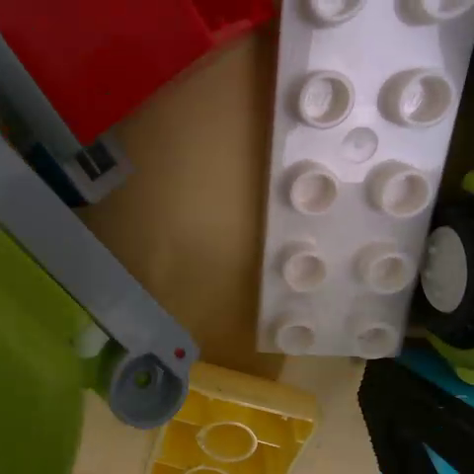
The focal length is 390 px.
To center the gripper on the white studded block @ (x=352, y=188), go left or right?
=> right
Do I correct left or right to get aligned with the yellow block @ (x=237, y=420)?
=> right
